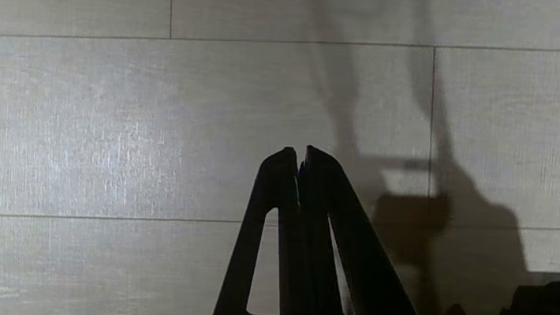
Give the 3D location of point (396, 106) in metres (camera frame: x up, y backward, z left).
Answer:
(0.055, -0.570, -0.125)

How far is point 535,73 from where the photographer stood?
0.576 metres

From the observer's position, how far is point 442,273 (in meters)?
0.572

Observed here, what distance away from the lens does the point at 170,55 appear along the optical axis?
55.8 cm

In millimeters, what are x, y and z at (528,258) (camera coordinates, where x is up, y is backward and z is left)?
(-112, -576, -274)

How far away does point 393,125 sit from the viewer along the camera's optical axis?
0.570 m

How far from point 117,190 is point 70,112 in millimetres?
99

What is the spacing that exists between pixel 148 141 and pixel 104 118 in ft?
0.179

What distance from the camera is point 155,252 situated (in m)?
0.556

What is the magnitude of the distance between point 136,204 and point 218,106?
0.140 metres

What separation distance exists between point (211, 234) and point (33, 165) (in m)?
0.210

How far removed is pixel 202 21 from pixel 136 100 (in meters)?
0.111

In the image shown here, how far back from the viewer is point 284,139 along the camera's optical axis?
1.847 feet

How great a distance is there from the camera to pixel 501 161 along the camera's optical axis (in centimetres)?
57.5

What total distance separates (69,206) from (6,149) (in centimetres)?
9.3

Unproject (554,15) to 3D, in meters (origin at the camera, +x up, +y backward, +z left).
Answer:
(0.152, -0.577, -0.296)

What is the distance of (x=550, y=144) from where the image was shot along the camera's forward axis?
0.577m

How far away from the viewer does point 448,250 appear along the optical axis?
0.572 m
